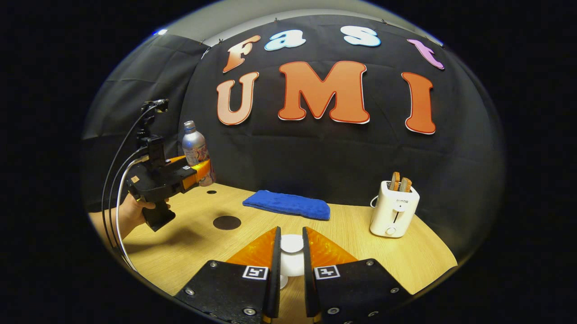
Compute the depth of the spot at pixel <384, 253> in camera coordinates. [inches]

Depth: 10.1 inches.

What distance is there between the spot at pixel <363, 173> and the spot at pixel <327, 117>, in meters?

roughly 0.299 meters

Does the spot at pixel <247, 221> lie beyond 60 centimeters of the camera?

no

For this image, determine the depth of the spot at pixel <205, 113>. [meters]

That's 0.808 meters.

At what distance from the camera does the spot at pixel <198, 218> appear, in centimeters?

Roughly 43.3 centimeters.

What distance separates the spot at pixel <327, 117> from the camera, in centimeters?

54.2 centimeters from the camera.

